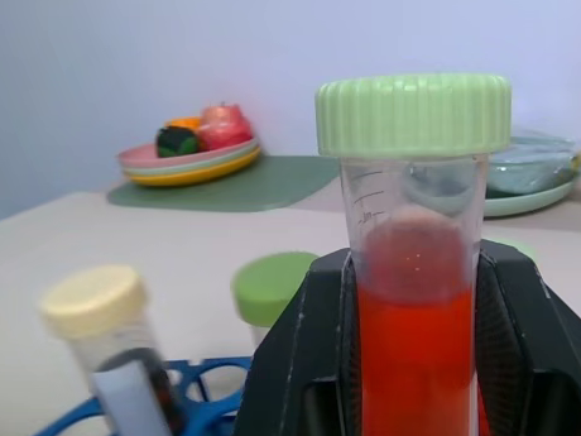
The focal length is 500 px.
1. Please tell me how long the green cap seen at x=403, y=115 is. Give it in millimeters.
30 mm or so.
